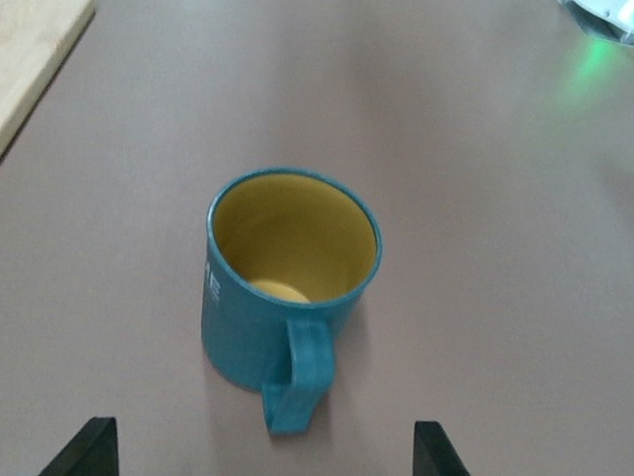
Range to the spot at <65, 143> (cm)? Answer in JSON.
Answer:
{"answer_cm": 35.5}
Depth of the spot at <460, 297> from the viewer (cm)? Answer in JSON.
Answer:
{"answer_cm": 34.9}
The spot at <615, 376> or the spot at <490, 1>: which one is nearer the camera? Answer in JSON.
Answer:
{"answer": "spot at <615, 376>"}
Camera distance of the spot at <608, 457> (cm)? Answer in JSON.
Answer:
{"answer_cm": 29.5}
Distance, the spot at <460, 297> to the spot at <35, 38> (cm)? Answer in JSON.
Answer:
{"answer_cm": 39.1}
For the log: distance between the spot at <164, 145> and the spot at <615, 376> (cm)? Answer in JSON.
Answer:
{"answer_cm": 35.5}
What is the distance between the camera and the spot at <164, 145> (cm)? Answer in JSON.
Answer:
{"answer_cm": 37.8}
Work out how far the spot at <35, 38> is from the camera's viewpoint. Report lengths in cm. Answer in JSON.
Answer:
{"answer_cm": 40.1}
